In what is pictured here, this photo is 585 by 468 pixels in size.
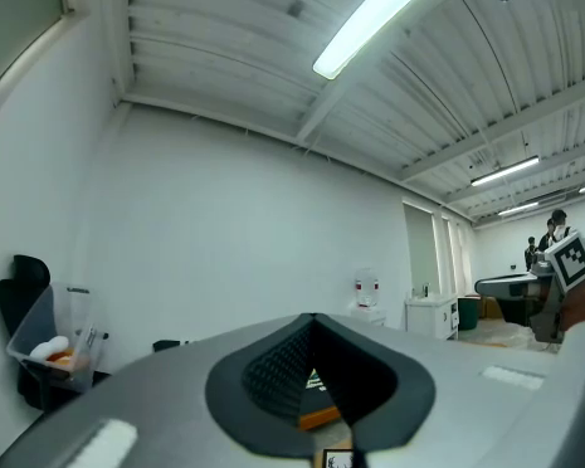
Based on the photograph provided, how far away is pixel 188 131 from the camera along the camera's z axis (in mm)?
1656

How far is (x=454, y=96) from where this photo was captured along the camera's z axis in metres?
1.24

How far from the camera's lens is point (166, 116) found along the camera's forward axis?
1.57 meters

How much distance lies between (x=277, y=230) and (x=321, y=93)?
1.42 metres

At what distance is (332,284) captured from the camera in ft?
6.71

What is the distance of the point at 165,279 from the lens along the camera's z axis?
1384 millimetres

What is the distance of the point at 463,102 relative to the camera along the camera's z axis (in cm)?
127.3

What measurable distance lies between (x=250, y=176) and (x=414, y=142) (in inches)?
85.01

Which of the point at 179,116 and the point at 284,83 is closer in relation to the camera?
the point at 284,83

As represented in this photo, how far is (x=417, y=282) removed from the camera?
9.430 feet

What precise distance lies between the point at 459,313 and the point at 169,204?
15.186 feet

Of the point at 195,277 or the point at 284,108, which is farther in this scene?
the point at 284,108

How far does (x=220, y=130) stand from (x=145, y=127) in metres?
0.77

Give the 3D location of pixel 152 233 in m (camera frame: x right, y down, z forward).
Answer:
(-1.146, 0.010, 1.400)

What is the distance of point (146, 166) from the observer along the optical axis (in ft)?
4.72

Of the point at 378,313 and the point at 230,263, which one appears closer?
the point at 230,263

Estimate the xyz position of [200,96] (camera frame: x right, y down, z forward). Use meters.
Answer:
(-0.963, -1.367, 1.569)

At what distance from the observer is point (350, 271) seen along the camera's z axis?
7.167 ft

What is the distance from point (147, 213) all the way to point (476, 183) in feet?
14.24

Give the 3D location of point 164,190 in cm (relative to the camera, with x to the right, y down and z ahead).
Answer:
(-112.5, -36.0, 148.9)

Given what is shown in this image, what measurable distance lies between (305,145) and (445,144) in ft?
6.51
